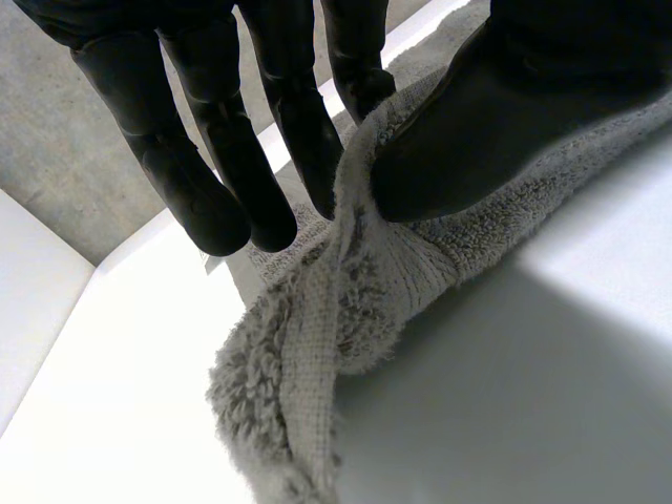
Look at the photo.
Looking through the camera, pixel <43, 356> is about 46.2 cm away.
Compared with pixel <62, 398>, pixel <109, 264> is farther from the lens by 27.8 cm.
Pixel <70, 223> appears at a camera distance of 66.5 cm.
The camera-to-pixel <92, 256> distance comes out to 69.0 cm.
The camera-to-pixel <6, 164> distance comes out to 61.1 cm.
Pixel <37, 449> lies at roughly 30.3 cm from the camera.
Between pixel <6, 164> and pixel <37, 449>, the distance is 49.8 cm.
